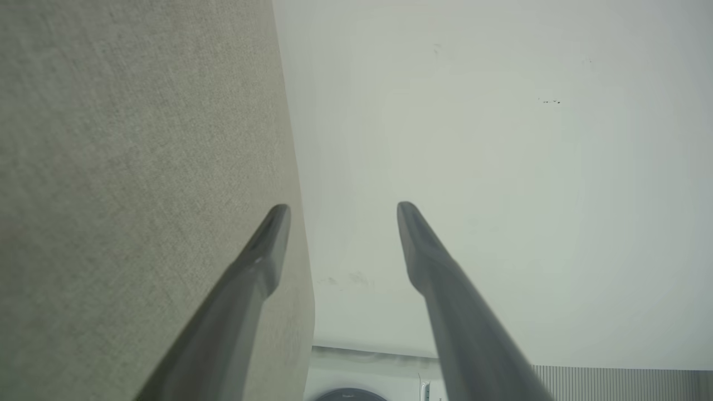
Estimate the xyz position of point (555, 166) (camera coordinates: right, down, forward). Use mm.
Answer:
(479, -60, 639)

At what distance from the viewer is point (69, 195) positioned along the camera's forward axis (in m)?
0.11

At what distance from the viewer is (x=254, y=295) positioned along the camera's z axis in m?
0.08

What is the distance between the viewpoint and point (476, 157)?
648mm

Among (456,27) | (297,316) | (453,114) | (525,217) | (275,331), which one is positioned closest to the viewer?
(275,331)

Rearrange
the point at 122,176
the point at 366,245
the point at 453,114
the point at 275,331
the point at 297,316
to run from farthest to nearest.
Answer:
1. the point at 366,245
2. the point at 453,114
3. the point at 297,316
4. the point at 275,331
5. the point at 122,176

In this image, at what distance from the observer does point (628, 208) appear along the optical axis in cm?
62.5

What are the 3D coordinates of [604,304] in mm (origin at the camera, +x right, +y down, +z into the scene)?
(728, 332, 759)

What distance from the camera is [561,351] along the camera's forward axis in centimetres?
89.7

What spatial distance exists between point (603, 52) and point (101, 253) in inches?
30.03

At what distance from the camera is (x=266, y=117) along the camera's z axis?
284 millimetres

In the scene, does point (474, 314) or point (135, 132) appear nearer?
point (474, 314)

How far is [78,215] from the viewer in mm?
114

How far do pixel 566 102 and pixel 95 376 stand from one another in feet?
2.52

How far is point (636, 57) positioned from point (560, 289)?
2.009 feet

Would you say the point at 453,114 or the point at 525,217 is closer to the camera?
the point at 453,114

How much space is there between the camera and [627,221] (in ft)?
2.09

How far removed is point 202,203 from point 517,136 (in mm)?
646

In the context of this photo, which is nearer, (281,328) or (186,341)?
(186,341)

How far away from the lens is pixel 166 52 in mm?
152

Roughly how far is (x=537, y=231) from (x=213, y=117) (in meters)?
0.78

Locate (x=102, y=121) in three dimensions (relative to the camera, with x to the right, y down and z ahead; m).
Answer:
(-0.116, -0.032, 0.120)

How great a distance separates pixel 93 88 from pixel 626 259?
1.02 metres
